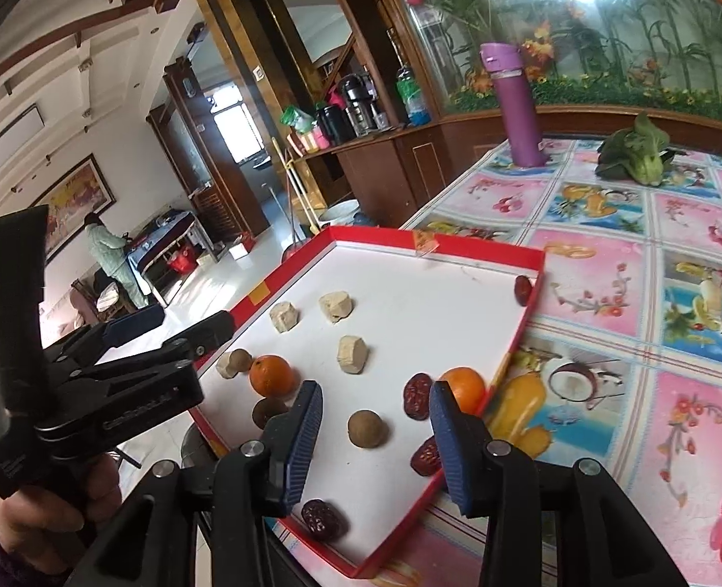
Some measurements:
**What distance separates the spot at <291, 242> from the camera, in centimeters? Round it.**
Maybe 289 centimeters.

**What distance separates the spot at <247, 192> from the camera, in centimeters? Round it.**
Maybe 344 centimeters.

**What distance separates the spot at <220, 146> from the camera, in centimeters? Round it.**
Maybe 309 centimeters.

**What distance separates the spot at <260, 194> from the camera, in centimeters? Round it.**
Maybe 387 centimeters.

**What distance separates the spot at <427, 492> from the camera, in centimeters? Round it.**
Maybe 12 centimeters.

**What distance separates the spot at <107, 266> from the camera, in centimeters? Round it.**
Maybe 265 centimeters.

